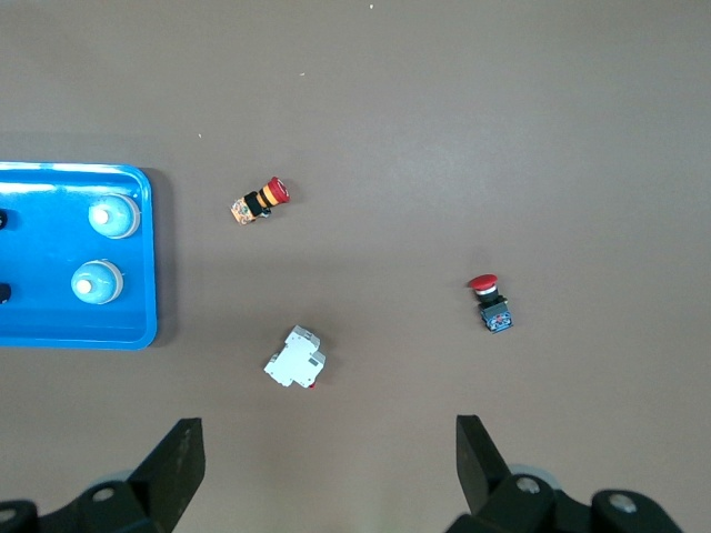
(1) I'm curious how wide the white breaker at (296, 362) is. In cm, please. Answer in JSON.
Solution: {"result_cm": 6.5}
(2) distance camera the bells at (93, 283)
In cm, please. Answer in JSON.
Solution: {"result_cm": 59.6}
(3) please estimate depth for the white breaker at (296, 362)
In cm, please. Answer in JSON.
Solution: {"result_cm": 61.4}
